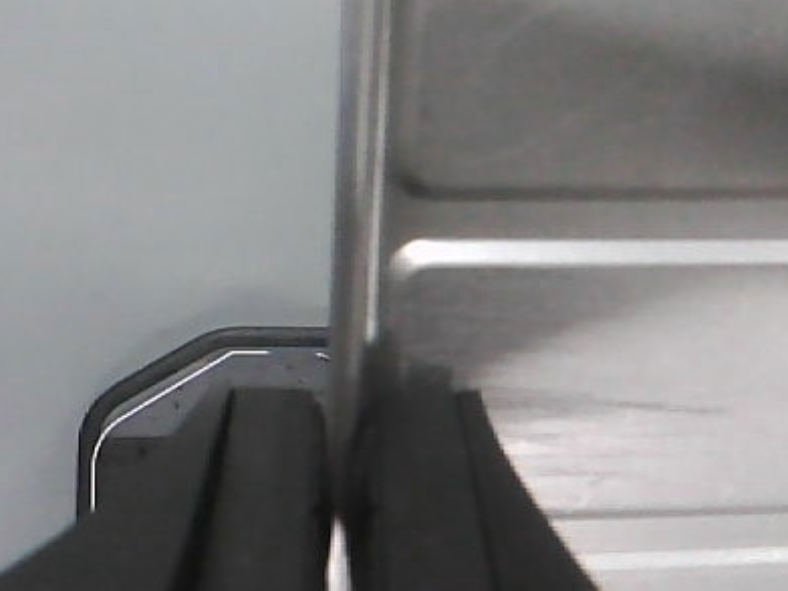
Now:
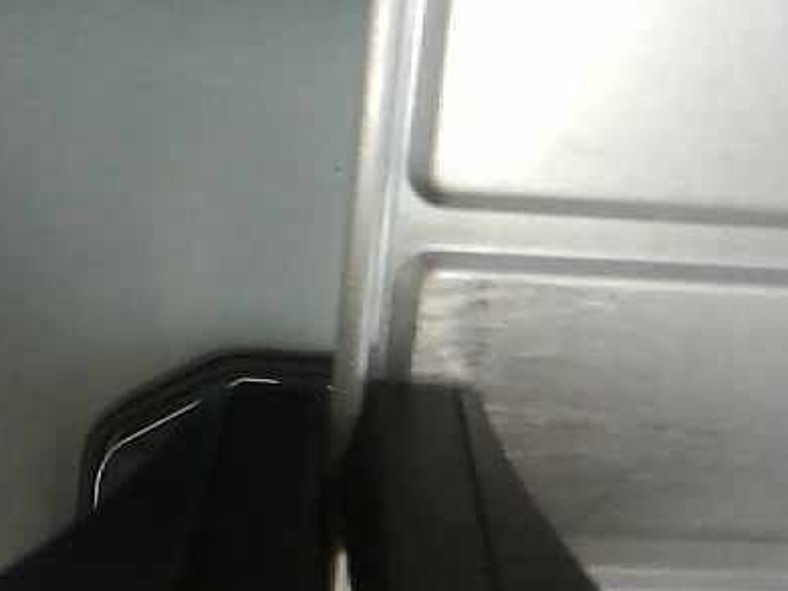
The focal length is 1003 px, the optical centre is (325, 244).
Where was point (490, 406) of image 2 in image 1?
[487, 398]
